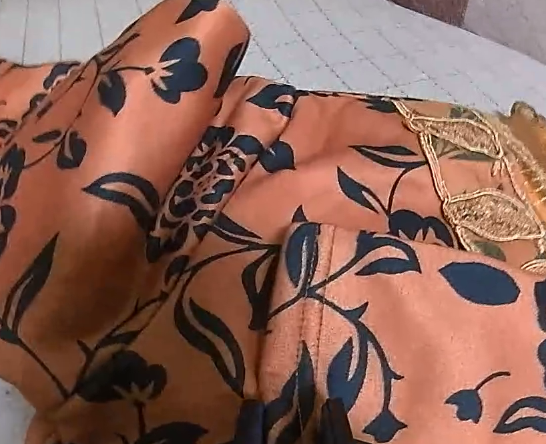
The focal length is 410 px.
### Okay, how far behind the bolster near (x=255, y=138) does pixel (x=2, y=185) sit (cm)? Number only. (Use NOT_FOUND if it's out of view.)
NOT_FOUND

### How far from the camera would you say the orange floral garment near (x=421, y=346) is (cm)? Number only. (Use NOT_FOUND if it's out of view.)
13.0

